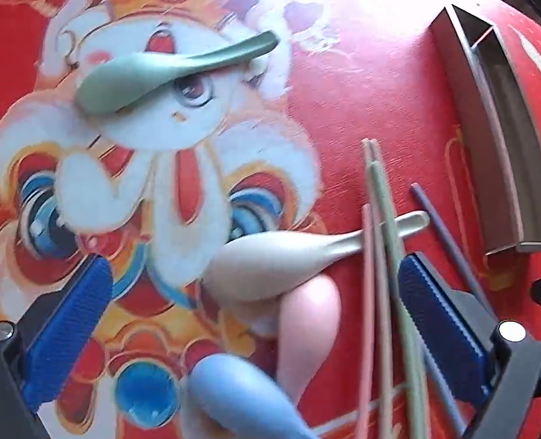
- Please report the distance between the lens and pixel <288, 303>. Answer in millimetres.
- Roughly 199 millimetres
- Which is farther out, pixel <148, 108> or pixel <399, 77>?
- Pixel <399, 77>
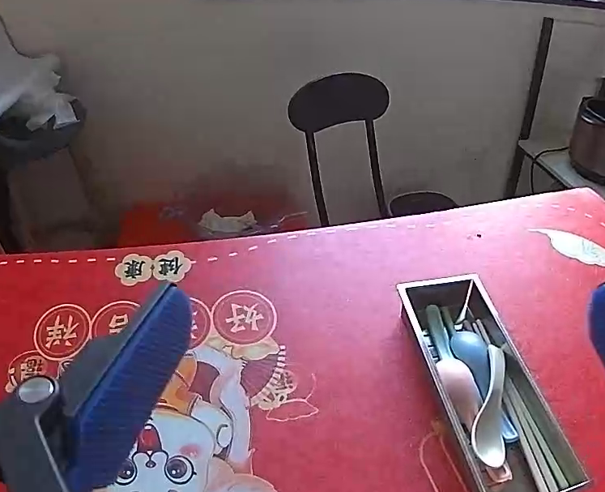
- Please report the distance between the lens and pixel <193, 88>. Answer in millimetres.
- Roughly 1244 millimetres
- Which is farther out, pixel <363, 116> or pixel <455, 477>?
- Pixel <363, 116>
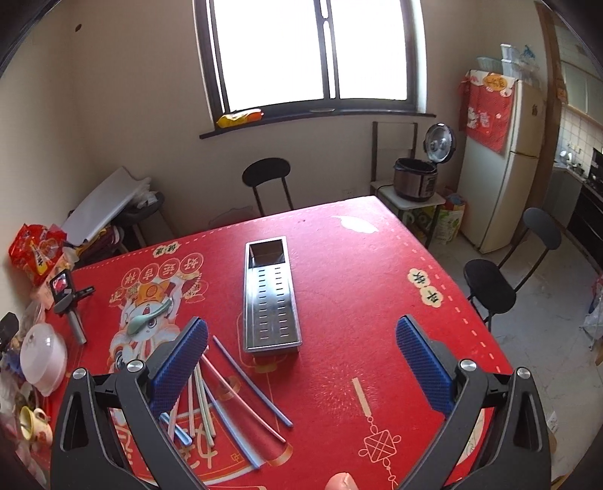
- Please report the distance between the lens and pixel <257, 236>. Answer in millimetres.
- Roughly 646 millimetres
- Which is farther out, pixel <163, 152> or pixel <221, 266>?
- Pixel <163, 152>
